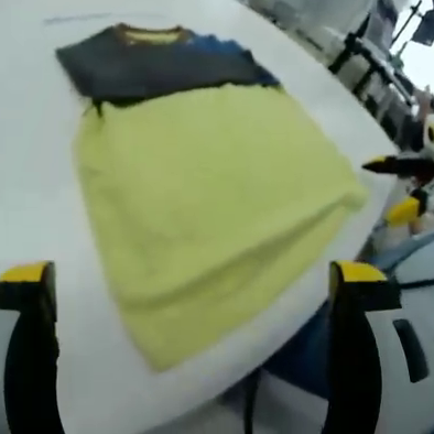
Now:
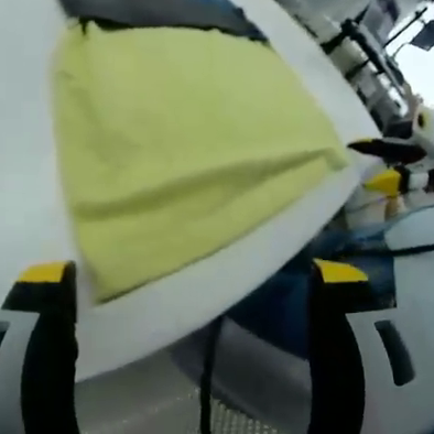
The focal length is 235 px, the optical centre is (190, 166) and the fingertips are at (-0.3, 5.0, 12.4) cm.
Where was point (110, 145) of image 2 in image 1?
[146, 241]
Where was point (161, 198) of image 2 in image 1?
[199, 285]
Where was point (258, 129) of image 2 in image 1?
[282, 193]
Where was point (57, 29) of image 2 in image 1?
[72, 111]
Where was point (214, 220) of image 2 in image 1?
[248, 293]
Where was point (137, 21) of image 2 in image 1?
[150, 91]
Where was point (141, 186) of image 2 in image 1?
[181, 280]
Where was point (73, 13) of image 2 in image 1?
[86, 92]
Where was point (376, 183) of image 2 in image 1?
[396, 215]
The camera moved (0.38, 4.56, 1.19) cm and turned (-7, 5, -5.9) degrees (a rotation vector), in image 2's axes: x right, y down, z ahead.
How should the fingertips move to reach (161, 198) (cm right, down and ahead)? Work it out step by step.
Same point in image 1: (199, 285)
Lens distortion: too large to triangulate
Depth ≈ 15.5 cm
Right of the camera = (x - centre x) × depth / focal length = (161 - 190) × 15.5 / 235 = -1.9 cm
Down from the camera = (y - centre y) × depth / focal length = (198 - 166) × 15.5 / 235 = 2.1 cm
Offset = (right, down, depth) - fingertips = (-1.9, 2.1, 15.5) - (-0.3, 5.0, 12.4) = (-1.6, -2.9, 3.1) cm
Between the fingers? no
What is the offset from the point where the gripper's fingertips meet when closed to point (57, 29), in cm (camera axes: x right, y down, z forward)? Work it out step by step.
Same point in image 1: (72, 111)
Lens distortion: too large to triangulate
Depth ≈ 18.5 cm
Right of the camera ≈ -13.9 cm
Down from the camera ≈ -14.3 cm
Offset = (right, down, depth) - fingertips = (-13.9, -14.3, 18.5) - (-0.3, 5.0, 12.4) = (-13.6, -19.3, 6.1) cm
Between the fingers? no
